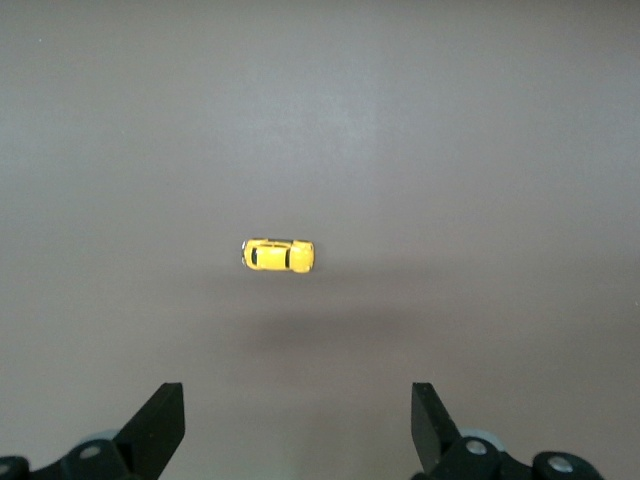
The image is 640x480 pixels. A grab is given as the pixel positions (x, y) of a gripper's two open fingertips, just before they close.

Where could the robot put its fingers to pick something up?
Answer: [[278, 234], [278, 272]]

